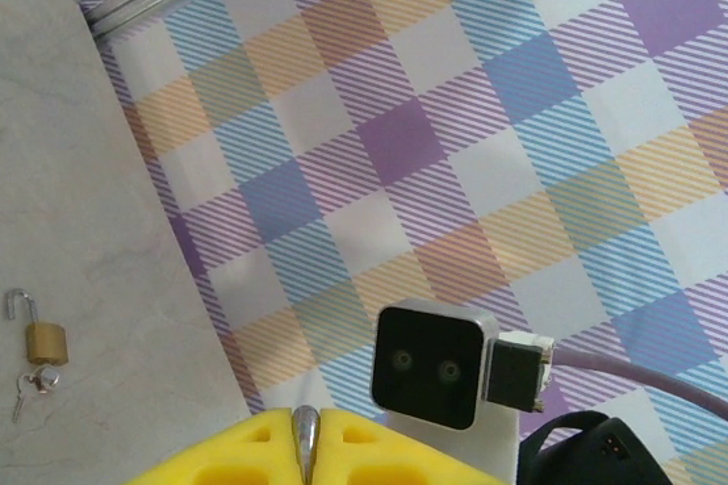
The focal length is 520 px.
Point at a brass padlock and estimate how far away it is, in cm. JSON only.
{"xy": [45, 337], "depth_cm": 32.1}
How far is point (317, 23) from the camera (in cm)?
69.0
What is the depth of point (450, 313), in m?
0.193
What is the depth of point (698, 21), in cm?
60.6
